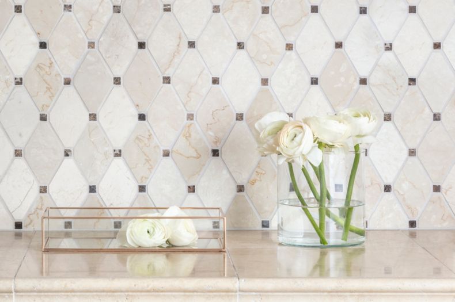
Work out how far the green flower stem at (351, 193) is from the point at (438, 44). 1.0 ft
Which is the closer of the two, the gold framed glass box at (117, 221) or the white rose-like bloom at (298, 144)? The white rose-like bloom
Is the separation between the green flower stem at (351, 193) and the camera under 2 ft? No
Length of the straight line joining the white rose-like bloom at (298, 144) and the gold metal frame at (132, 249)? 0.9 ft
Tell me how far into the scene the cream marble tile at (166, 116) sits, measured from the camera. 4.5 ft
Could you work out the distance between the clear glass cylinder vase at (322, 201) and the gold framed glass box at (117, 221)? 1.1 ft
